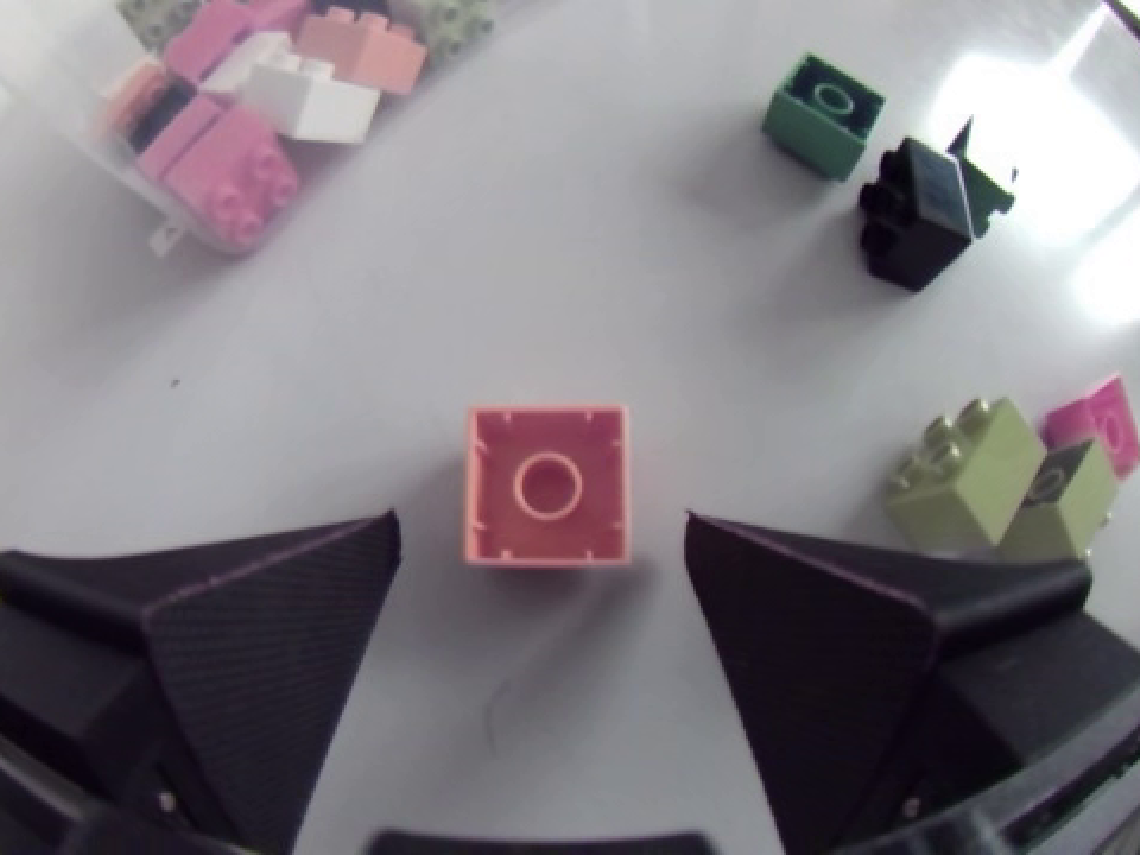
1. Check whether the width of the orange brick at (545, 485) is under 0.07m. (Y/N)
Y
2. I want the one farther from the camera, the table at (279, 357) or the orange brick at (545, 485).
table
